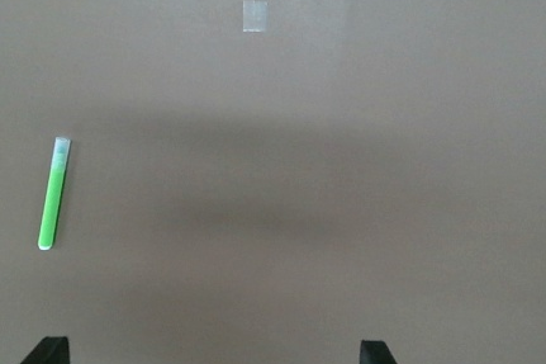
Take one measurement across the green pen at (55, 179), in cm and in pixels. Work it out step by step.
True size ≈ 13.2 cm
Edges: (44, 250), (62, 139)
Size in the image = √((62 − 44)² + (250 − 139)²) = 112 px
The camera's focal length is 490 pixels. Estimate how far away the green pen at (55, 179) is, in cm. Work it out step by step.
Distance = focal length × true size ÷ size in the image = 490 × 13.2 ÷ 112 = 57.8 cm
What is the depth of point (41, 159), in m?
0.540
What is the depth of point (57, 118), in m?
0.529
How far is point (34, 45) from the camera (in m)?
0.511
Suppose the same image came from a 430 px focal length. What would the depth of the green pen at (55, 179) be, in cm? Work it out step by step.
Distance = focal length × true size ÷ size in the image = 430 × 13.2 ÷ 112 = 50.7 cm
